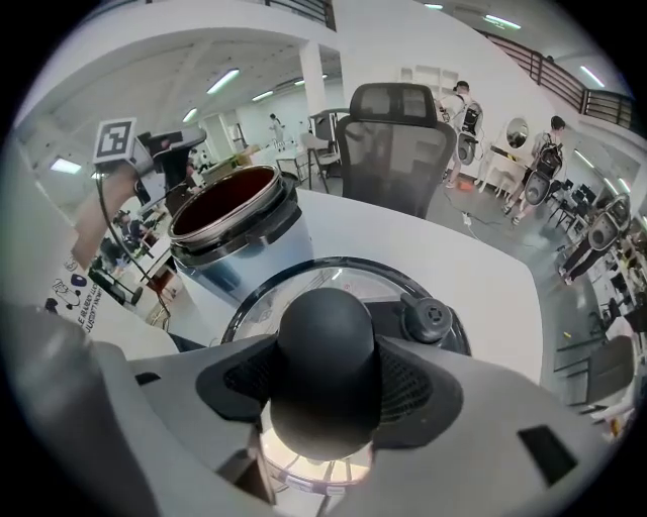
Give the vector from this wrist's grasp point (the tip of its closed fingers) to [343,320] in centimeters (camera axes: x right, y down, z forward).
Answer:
(1.6, -1.4, -1.2)

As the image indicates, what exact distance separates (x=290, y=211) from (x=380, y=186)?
0.628 meters

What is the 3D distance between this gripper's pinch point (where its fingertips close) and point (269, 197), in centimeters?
17.2

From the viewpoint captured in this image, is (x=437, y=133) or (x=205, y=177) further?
(x=205, y=177)

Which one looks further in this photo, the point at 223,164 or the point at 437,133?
the point at 223,164

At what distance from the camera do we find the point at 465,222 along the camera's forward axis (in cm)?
158.6

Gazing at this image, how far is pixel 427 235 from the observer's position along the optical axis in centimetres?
35.9

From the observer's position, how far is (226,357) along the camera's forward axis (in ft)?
0.197

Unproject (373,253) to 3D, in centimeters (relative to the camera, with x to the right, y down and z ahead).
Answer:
(10.5, -1.4, 35.1)

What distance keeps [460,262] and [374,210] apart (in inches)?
10.97

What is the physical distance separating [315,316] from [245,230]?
0.141m

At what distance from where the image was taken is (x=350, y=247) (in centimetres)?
37.4

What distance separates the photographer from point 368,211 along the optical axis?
1.481ft

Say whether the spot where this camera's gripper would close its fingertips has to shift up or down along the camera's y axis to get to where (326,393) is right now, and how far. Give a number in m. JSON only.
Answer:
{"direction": "down", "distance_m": 0.029}

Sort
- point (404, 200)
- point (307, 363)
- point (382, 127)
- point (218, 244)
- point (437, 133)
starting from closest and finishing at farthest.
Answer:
point (307, 363) → point (218, 244) → point (437, 133) → point (382, 127) → point (404, 200)

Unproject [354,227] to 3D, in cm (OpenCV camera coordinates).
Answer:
(7.1, -9.0, 41.5)

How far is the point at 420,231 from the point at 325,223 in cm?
26.9

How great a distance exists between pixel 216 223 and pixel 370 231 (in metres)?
0.346

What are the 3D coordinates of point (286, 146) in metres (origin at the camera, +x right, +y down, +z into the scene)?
(-1.513, -4.061, 4.635)

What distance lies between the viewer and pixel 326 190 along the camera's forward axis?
2.130 meters

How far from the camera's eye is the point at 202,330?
11.00 inches

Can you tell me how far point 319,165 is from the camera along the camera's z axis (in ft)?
6.063

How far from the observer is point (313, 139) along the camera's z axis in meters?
1.867

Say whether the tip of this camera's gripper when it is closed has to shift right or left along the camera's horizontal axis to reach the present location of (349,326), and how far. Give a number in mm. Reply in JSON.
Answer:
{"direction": "right", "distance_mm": 20}

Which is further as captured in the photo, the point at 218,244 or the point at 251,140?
the point at 251,140

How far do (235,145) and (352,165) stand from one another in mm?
7017

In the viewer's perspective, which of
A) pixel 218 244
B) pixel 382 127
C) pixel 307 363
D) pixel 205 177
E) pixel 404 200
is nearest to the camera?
pixel 307 363
